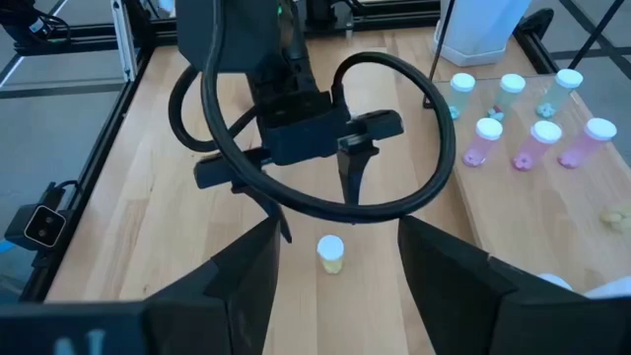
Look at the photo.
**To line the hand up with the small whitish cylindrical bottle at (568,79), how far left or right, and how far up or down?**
0.293 metres to the right and 0.027 metres up

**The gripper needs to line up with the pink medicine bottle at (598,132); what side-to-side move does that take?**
0.286 metres to the right

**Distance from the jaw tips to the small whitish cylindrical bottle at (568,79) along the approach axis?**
0.297 metres

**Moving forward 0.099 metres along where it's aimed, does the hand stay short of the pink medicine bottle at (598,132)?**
yes

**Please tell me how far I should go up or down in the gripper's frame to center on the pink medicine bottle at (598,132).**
0.021 metres down

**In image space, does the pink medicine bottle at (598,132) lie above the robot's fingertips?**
yes

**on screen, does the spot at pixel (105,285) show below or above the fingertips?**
below

